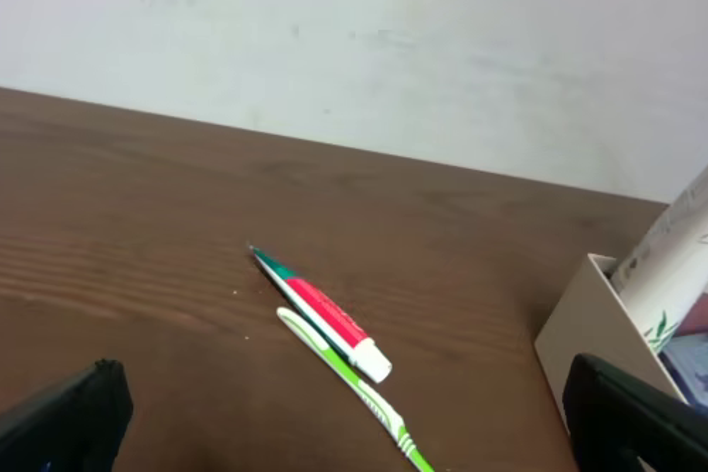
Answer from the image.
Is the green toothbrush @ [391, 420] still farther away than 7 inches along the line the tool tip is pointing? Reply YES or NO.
NO.
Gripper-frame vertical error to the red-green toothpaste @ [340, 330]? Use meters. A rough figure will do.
Down by 0.13 meters.
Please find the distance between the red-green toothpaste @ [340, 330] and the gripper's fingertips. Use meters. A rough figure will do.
0.22 meters.
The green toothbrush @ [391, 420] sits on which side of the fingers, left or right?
Right.
